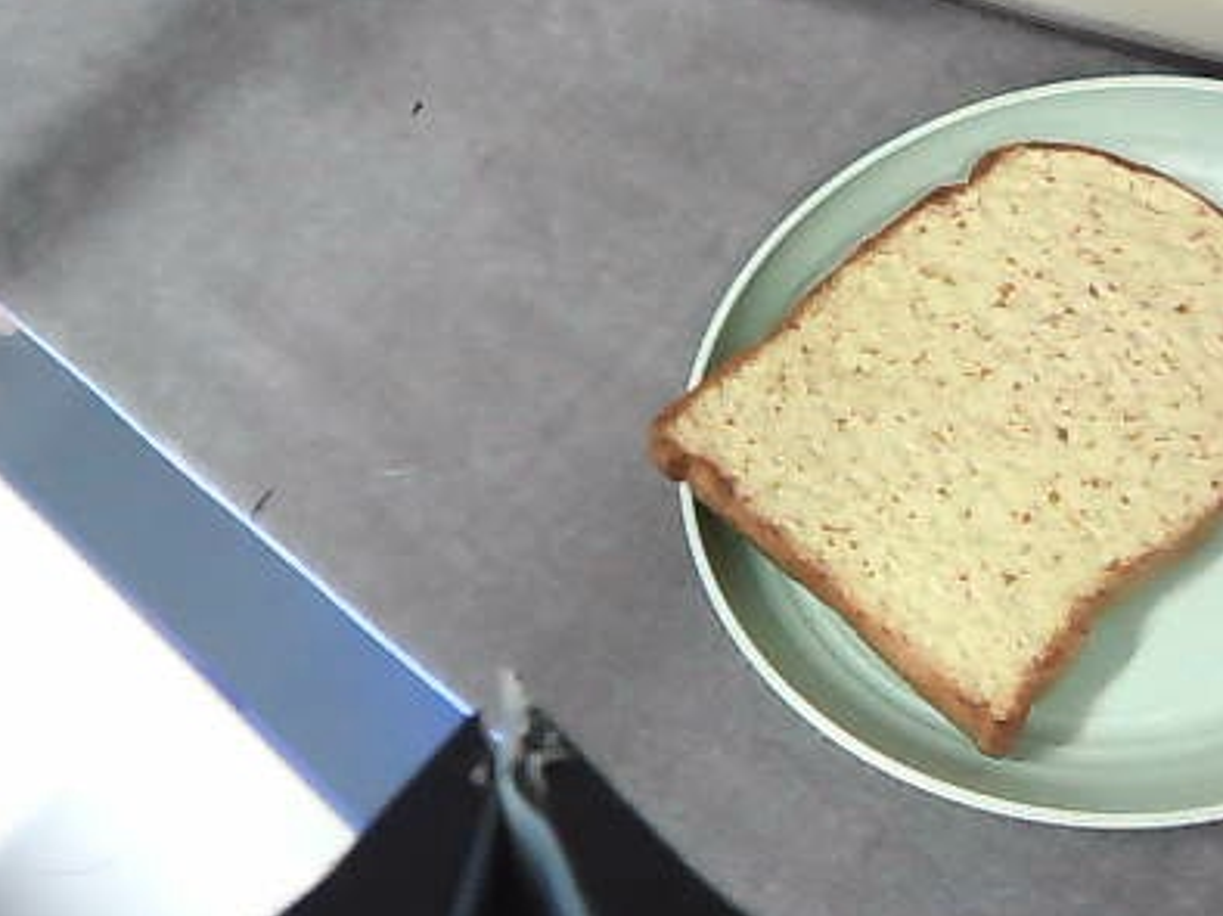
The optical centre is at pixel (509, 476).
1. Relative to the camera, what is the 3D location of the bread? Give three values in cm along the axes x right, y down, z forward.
(12.6, -2.0, 34.2)
